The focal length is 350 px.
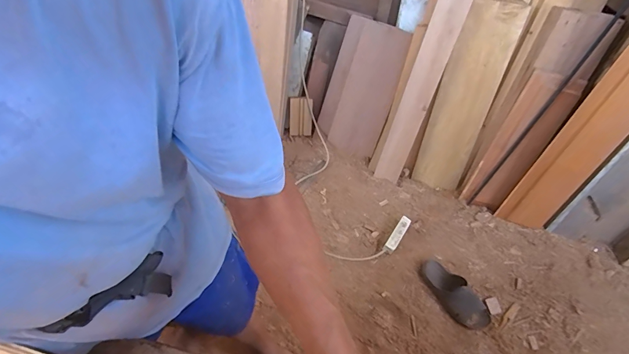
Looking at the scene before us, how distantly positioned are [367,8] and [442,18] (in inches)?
15.87

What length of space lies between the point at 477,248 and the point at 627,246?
1.871 ft

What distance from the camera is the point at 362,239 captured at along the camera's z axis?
4.499 ft

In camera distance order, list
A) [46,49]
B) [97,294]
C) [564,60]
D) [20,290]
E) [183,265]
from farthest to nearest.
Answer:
[564,60]
[183,265]
[97,294]
[20,290]
[46,49]

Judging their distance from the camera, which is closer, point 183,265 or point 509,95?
point 183,265

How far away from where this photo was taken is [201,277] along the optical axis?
1.857 ft

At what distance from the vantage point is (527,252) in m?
1.416

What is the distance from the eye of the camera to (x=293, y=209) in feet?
1.230

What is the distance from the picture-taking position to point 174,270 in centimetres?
50.2

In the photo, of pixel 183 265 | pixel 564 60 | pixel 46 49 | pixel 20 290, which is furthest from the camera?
pixel 564 60

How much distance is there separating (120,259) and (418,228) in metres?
1.243

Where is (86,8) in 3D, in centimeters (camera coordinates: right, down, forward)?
(-12.4, -9.1, 18.9)

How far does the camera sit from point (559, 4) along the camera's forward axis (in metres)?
1.093

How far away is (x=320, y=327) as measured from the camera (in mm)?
321

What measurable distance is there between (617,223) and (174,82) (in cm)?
173.7

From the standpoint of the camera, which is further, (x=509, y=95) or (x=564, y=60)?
(x=509, y=95)

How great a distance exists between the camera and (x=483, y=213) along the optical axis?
1.482 meters

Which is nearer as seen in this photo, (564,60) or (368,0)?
(564,60)

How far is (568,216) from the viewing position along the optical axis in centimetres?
139.8

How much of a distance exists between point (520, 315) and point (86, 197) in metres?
1.446

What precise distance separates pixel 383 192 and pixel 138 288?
1196 millimetres

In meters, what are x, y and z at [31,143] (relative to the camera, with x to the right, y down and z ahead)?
(-0.167, -0.020, 0.206)

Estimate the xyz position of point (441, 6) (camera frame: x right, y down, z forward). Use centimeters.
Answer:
(39.8, -53.6, 110.5)
